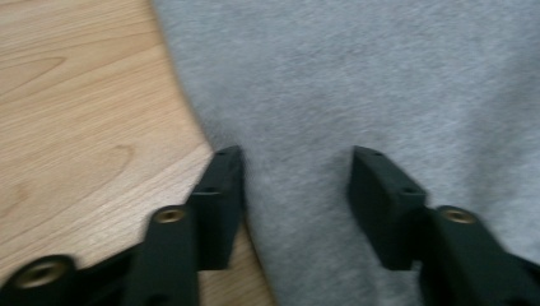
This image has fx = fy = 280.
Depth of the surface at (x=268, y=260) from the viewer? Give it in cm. It's 8.6 centimeters away.
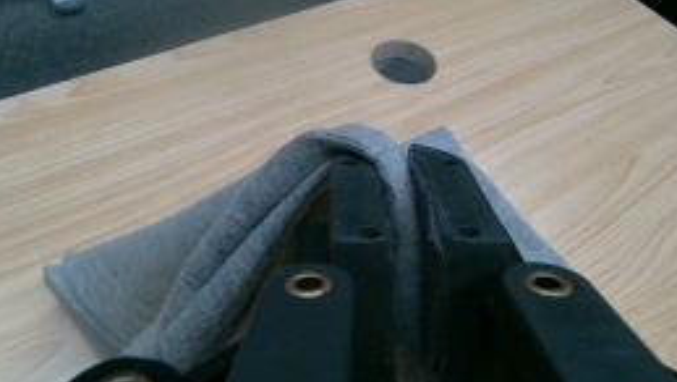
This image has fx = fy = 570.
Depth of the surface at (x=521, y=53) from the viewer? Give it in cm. It's 44.0 centimeters away.
